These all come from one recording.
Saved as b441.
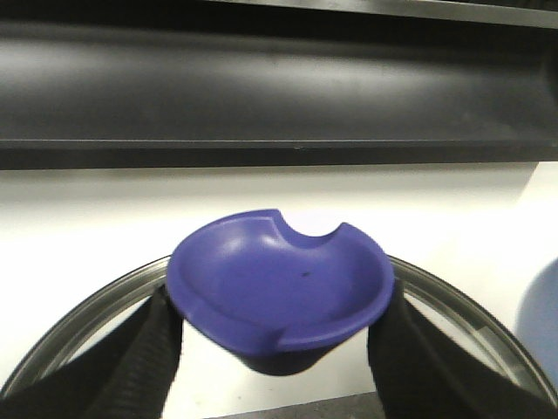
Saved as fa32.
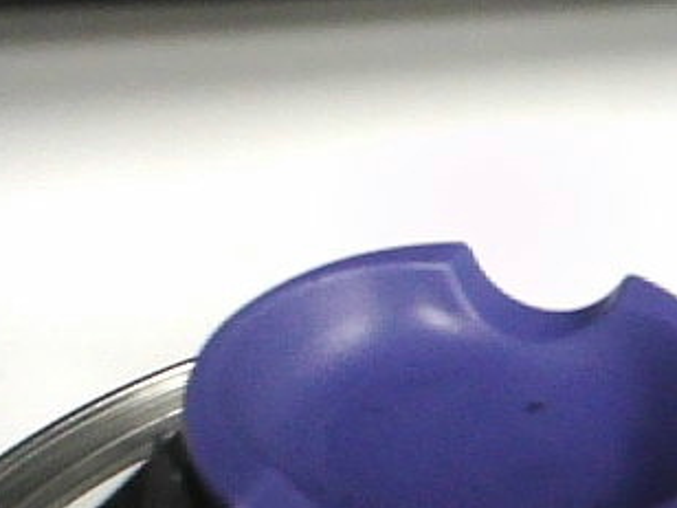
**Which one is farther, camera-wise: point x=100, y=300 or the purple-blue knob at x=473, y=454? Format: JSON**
{"value": "point x=100, y=300"}

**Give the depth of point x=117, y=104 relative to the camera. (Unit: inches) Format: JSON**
{"value_in": 15.4}

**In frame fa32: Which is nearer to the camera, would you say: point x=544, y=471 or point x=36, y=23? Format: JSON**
{"value": "point x=544, y=471"}

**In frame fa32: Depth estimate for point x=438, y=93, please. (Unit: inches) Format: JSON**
{"value_in": 16.9}

